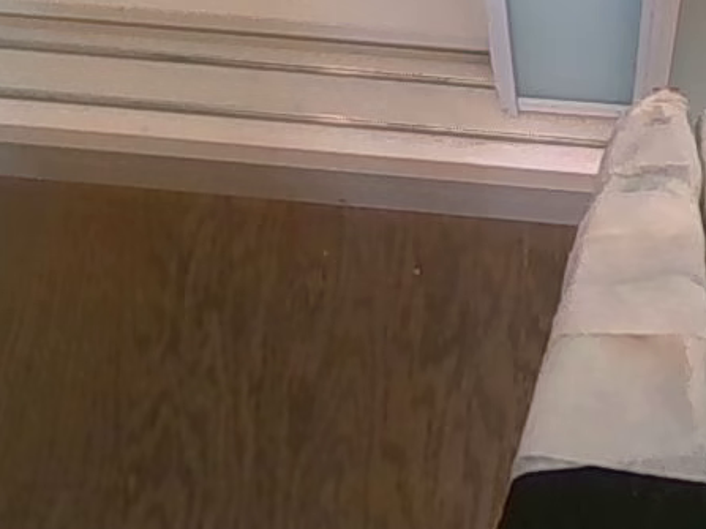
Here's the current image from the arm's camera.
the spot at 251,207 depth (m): 0.797
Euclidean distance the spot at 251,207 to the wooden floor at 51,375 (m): 0.177
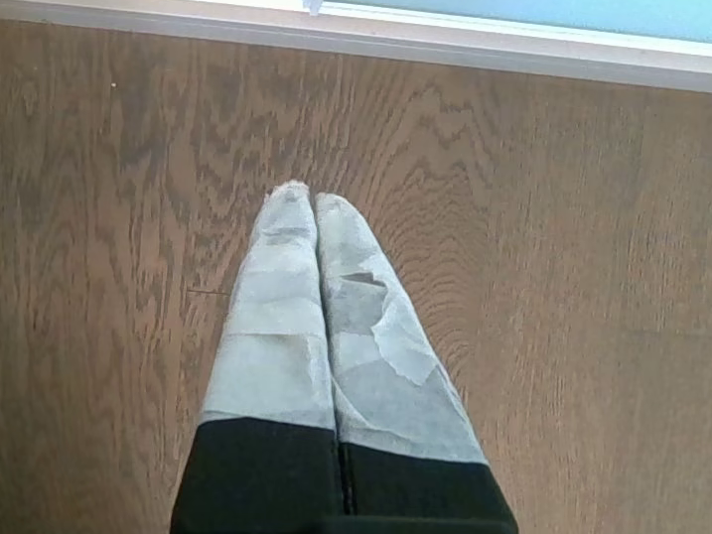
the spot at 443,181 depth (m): 0.579
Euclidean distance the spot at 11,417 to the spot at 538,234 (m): 0.495
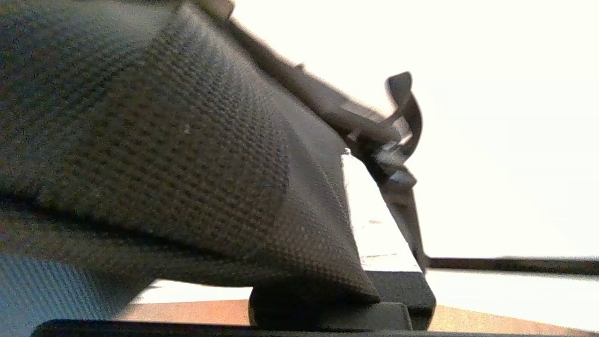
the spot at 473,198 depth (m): 0.507
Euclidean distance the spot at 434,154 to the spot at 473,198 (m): 0.099
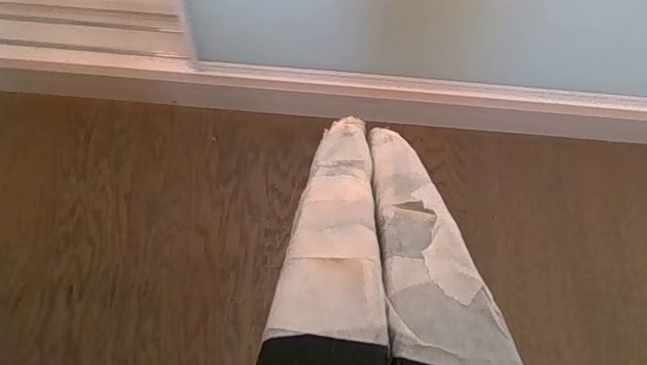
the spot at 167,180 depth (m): 0.764
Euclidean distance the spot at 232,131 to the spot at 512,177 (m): 0.379
